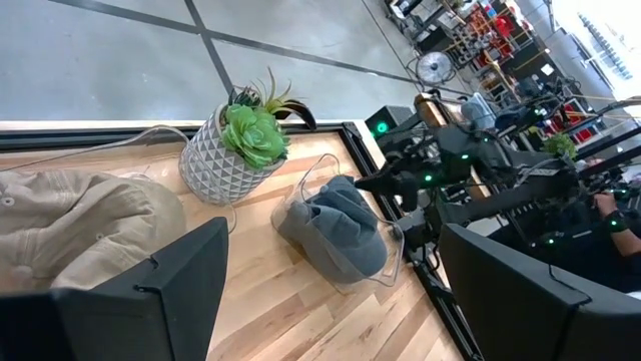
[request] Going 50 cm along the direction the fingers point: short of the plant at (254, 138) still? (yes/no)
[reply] No
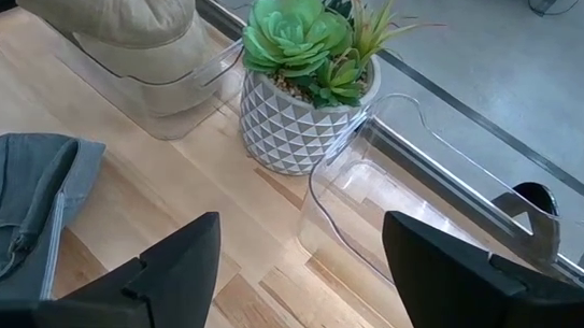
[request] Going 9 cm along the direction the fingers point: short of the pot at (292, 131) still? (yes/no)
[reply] Yes
